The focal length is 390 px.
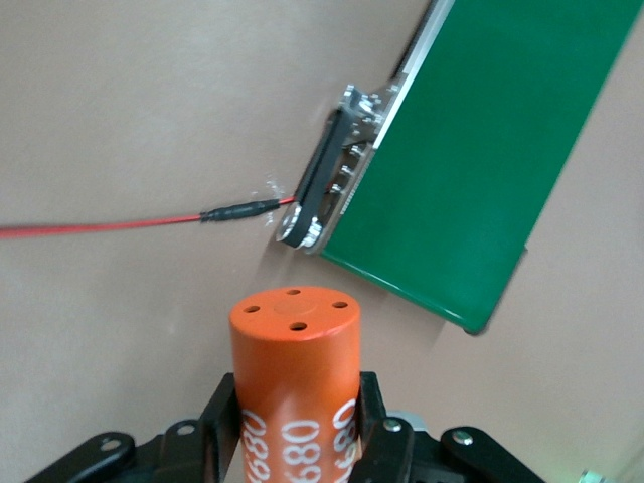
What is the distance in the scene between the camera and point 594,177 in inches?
16.30

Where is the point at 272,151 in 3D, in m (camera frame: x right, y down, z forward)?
(-0.041, -0.073, 0.302)

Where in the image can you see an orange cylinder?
(294, 352)

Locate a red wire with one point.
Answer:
(112, 224)

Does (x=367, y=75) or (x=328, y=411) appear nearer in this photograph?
(x=328, y=411)

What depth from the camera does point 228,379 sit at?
151mm

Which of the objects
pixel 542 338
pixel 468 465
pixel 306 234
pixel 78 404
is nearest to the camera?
pixel 468 465

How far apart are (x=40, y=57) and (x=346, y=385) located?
279 millimetres

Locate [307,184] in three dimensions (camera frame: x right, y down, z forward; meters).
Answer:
(-0.012, -0.042, 0.266)

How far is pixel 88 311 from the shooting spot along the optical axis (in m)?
0.277

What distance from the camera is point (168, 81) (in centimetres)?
27.3

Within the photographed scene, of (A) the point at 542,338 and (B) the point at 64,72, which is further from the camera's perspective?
(A) the point at 542,338

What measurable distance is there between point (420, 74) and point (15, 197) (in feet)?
0.915

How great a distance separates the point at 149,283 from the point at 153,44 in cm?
16.8

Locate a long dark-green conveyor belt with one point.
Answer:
[473,151]

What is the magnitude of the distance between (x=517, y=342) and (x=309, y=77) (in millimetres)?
337

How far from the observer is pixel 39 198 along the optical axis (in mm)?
258

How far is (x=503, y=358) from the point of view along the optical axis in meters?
0.409

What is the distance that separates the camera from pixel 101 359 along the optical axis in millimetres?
284

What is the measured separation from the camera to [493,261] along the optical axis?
0.298 metres
